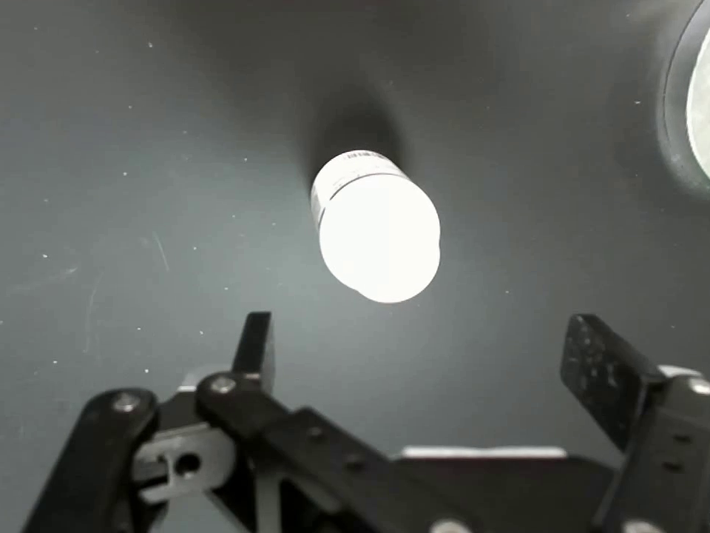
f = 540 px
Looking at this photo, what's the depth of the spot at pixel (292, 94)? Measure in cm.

30 cm, roughly.

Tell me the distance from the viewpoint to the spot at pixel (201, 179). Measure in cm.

It's roughly 31 cm from the lens.

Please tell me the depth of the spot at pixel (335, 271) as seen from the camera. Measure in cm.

About 25 cm.

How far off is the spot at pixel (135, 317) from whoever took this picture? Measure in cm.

It's roughly 33 cm from the lens.

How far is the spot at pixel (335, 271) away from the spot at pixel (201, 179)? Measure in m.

It comes to 0.11 m.

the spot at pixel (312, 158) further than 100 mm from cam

yes

